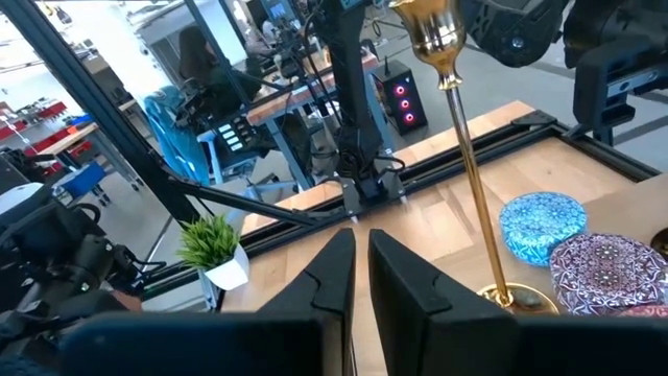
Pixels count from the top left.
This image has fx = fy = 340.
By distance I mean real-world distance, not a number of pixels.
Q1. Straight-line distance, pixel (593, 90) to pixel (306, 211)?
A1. 1.9 ft.

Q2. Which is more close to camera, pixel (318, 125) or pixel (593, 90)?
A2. Pixel (593, 90).

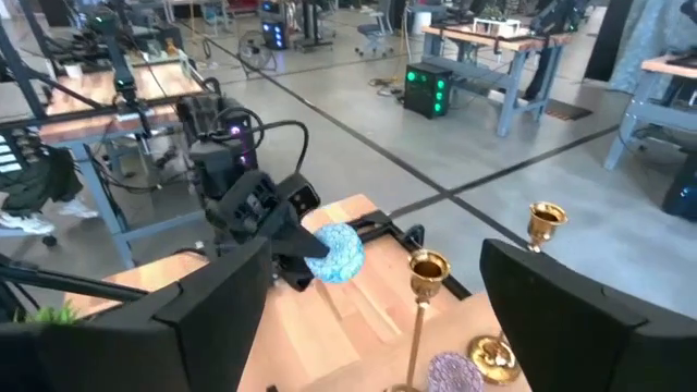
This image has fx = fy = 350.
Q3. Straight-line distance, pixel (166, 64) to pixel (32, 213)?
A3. 3.9 ft.

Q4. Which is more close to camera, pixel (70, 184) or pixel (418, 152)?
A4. Pixel (70, 184).

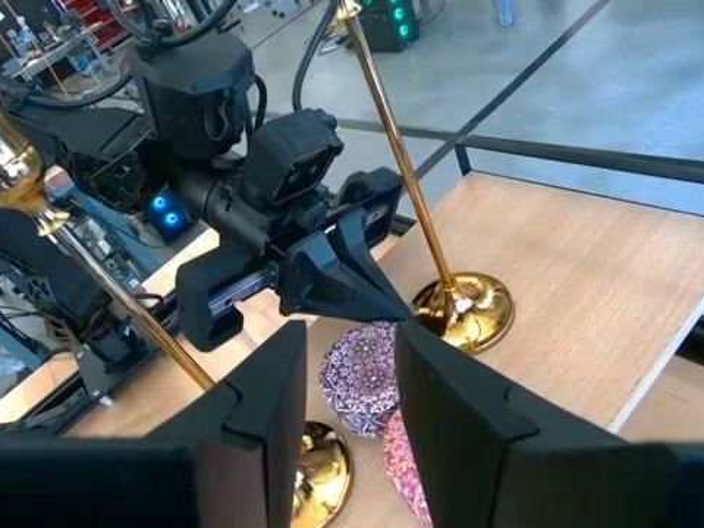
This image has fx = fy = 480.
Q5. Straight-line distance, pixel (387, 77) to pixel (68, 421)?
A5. 10.0 ft.

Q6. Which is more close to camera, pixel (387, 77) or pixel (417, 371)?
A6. Pixel (417, 371).

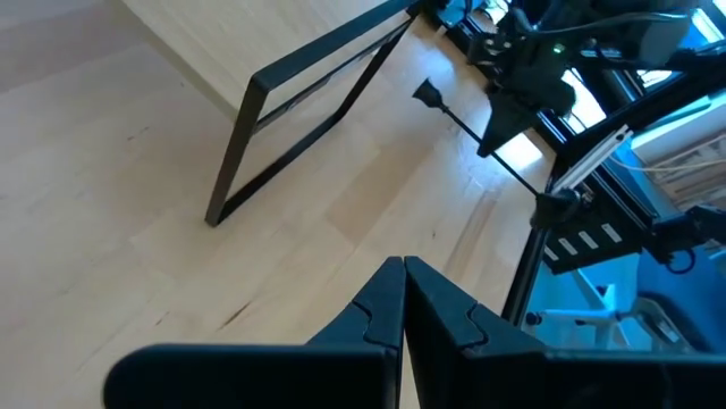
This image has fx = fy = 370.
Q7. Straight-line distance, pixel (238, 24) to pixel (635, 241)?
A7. 2.5 ft.

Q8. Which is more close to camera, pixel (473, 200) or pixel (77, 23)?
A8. Pixel (77, 23).

